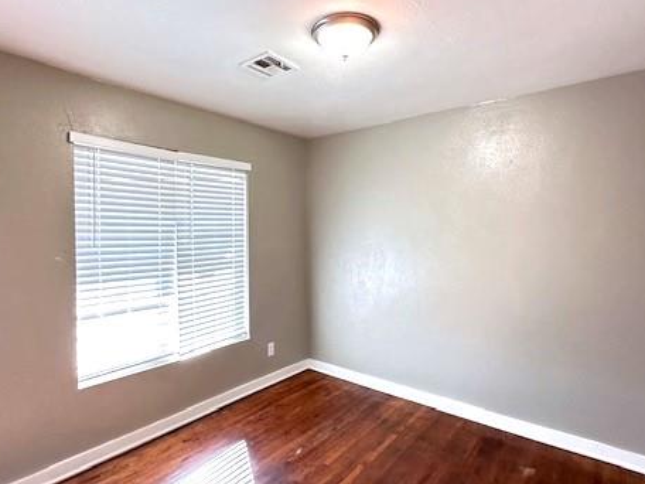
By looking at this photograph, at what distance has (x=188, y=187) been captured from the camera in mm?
2858

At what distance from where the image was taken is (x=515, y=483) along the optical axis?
2.12m

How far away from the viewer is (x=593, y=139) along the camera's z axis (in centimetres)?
231

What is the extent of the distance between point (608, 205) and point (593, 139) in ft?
1.44

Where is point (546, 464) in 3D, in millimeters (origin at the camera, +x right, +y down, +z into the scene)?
(1405, 1391, 2286)

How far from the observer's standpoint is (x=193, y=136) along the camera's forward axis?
2.85 meters

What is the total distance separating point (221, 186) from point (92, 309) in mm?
1331

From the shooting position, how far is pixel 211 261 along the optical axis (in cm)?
306

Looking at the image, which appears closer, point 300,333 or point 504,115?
point 504,115

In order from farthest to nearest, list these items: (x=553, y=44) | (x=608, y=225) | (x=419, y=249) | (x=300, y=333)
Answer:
(x=300, y=333) > (x=419, y=249) > (x=608, y=225) > (x=553, y=44)

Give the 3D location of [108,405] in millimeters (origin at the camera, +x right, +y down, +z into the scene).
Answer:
(-1393, 1060, 2407)

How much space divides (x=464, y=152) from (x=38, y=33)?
2.74 m

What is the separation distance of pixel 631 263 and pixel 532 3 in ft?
5.46

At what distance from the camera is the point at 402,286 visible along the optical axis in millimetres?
3260

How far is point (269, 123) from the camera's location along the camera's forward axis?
131 inches

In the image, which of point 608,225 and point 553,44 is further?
point 608,225

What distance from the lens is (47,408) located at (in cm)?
215

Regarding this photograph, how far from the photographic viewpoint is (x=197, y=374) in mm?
2917

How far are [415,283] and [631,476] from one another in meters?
1.77

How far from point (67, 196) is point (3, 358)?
95 centimetres

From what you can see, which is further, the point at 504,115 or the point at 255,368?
the point at 255,368

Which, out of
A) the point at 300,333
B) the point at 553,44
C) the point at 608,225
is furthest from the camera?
the point at 300,333

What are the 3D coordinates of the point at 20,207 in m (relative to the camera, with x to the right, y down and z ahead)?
(-1.67, -0.20, 2.04)
